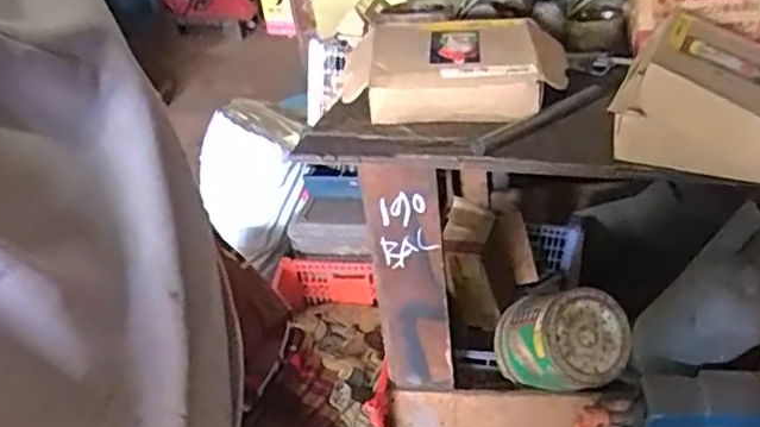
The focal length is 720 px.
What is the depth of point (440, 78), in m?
1.118
